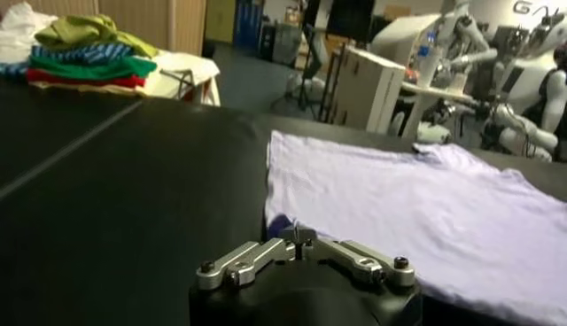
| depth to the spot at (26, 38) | 80.3cm |
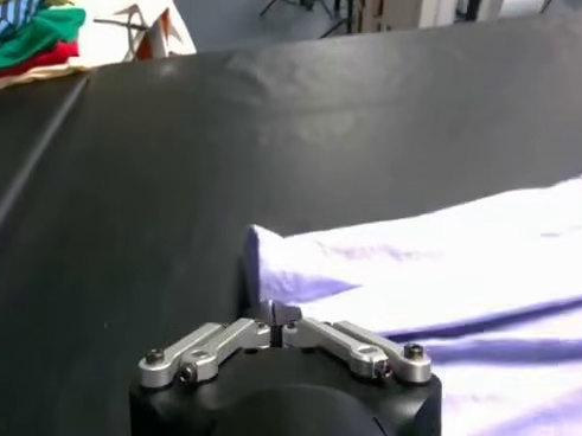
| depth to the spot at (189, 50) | 112.0cm |
